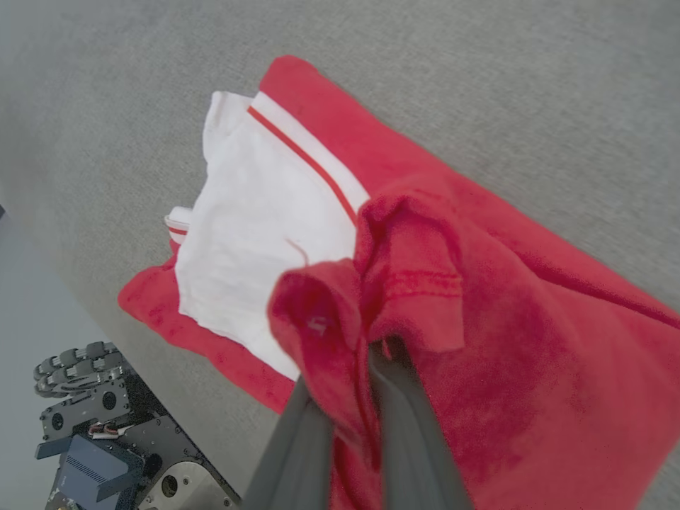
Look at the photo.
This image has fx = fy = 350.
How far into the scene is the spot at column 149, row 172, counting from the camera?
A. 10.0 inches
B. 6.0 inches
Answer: A
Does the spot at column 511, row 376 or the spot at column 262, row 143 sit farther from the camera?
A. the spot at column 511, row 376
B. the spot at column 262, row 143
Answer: B
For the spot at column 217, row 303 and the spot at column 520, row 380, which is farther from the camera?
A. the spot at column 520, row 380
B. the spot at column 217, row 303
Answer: B
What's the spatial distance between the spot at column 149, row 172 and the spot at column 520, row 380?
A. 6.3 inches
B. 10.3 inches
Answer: B
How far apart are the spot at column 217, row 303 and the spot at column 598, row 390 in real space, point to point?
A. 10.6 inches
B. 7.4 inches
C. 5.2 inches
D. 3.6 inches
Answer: B
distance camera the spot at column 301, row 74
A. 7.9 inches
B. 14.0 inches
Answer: A
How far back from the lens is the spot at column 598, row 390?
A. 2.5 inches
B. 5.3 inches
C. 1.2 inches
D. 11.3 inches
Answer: B
